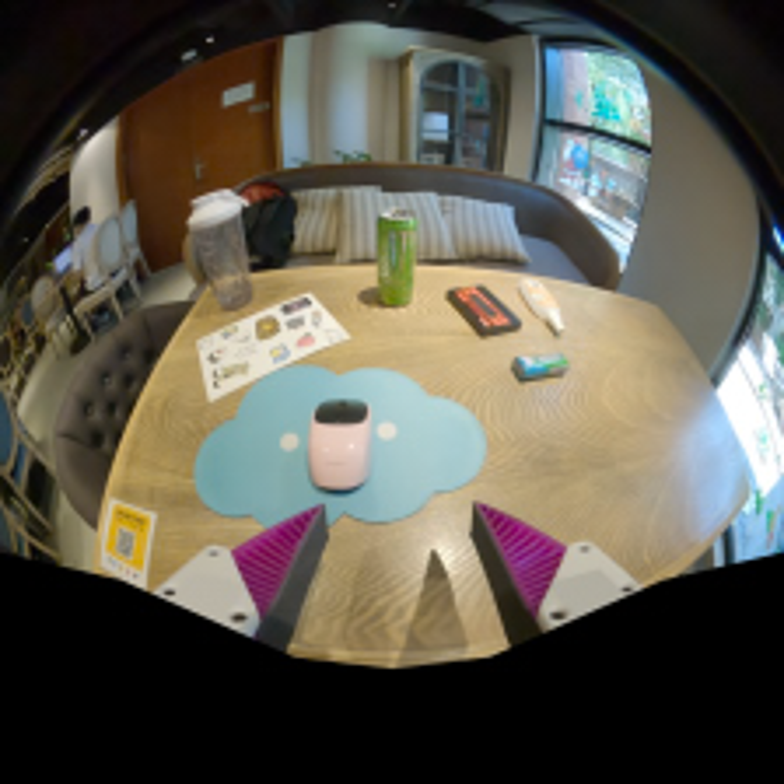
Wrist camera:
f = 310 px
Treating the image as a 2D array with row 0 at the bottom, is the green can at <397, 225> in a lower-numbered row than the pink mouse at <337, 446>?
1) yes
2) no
2
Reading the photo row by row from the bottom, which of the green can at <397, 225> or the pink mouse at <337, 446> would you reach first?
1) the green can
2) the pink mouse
2
